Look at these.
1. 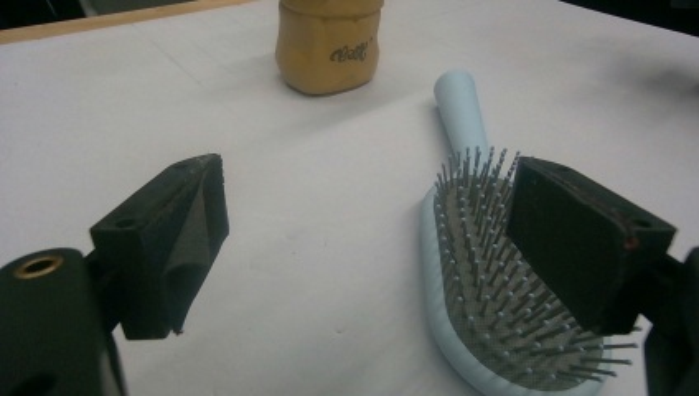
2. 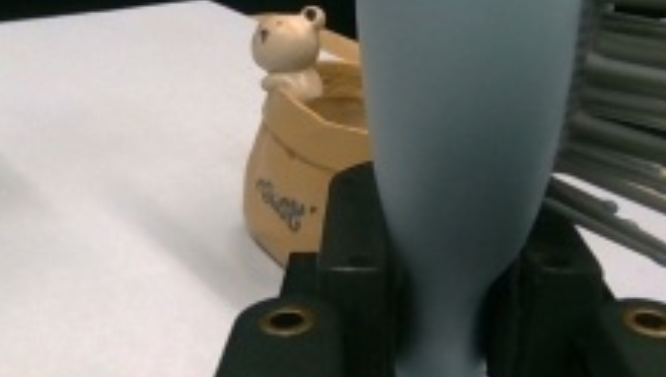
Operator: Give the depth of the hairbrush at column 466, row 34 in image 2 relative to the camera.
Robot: 63mm.
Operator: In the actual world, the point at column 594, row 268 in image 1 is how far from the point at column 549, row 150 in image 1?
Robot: 321mm.
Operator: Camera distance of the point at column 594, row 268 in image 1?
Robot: 77mm.
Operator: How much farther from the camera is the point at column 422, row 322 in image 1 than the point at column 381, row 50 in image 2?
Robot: 147mm.
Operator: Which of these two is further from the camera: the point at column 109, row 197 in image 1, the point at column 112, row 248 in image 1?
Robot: The point at column 109, row 197 in image 1.
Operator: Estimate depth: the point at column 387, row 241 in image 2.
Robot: 82mm.
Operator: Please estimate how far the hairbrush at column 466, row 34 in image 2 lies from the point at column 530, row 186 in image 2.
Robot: 21mm.
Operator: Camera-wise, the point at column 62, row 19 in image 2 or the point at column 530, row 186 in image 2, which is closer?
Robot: The point at column 530, row 186 in image 2.
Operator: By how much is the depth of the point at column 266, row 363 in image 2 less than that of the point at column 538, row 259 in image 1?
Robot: 29mm.
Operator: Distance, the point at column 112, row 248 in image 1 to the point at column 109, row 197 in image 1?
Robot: 227mm.
